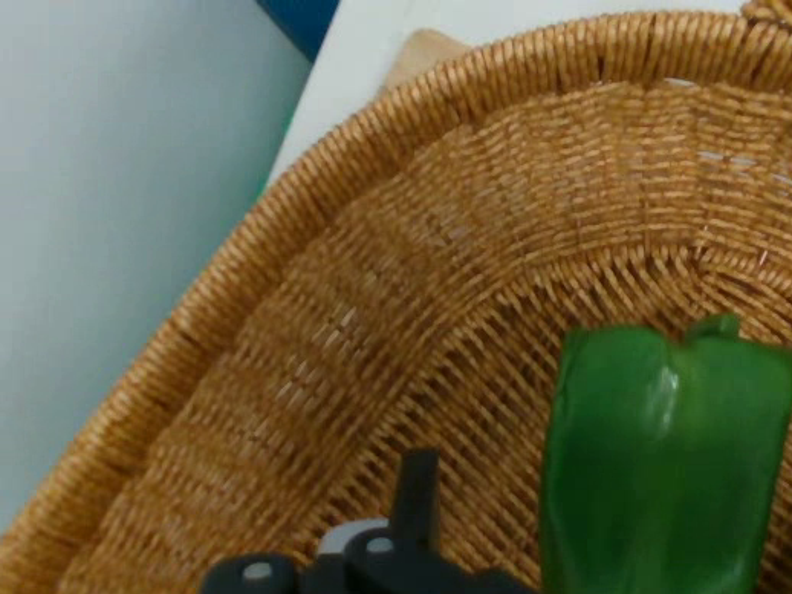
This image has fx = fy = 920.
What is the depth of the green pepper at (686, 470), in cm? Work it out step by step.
Physical span ≈ 5.6 cm
Endpoints: (544, 445), (774, 487)
Span in pixels = √((774 − 544)² + (487 − 445)²) = 234 px
Depth = focal length × physical span / span in pixels = 920 × 5.6 / 234 = 22.0 cm
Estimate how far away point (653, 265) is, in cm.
29.5
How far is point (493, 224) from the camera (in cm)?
29.1
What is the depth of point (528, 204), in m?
0.288
